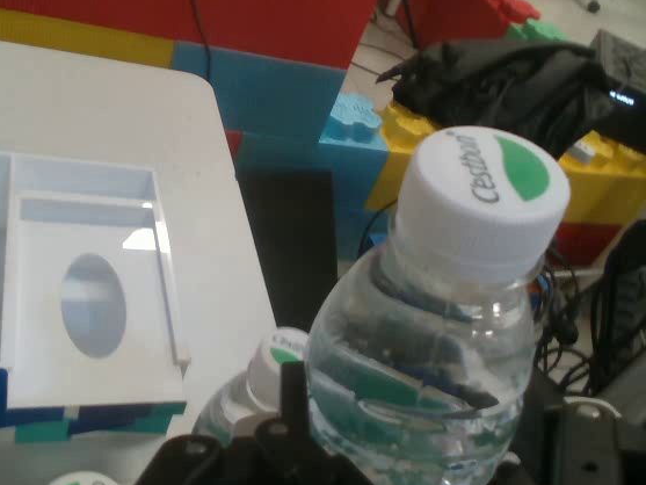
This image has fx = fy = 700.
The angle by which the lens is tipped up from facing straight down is 53 deg.
